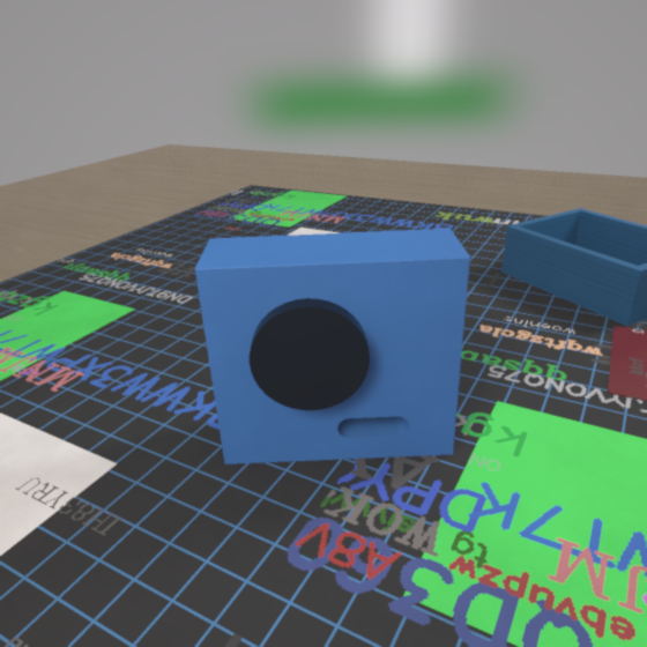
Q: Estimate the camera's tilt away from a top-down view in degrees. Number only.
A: 63
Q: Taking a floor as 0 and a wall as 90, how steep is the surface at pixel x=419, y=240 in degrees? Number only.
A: 0
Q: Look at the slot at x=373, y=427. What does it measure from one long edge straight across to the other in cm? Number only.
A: 1
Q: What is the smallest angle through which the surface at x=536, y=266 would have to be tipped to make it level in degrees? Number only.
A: 90
